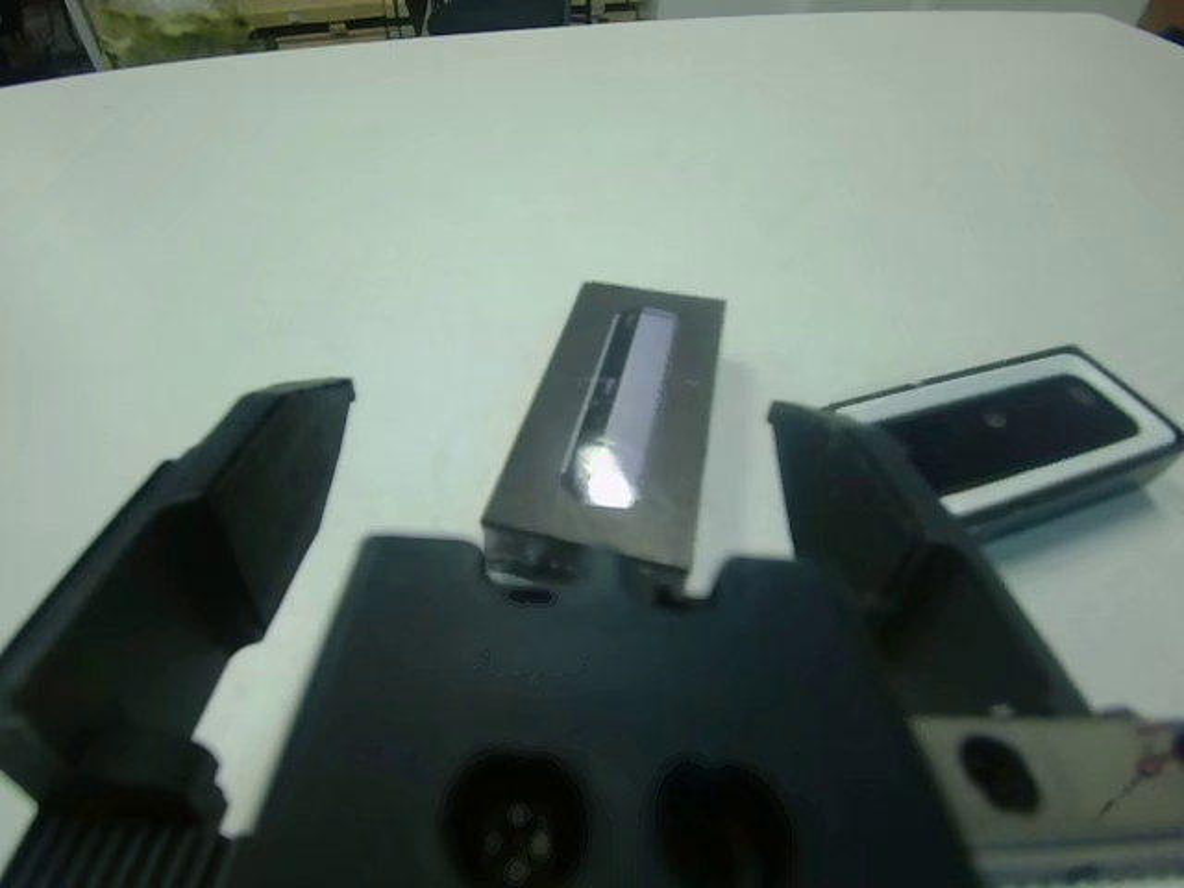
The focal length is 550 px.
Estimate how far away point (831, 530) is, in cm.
8.9
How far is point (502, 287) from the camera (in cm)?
24.9
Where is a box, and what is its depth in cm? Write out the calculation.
Pixel: (605, 461)
Edges: (522, 426), (705, 451)
Span in the image = sqrt((705 - 522)**2 + (451 - 426)**2) = 185 px
Actual span ~ 5.3 cm
Depth = focal length * actual span / span in the image = 550 * 5.3 / 185 = 15.8 cm
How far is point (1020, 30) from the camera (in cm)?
51.2
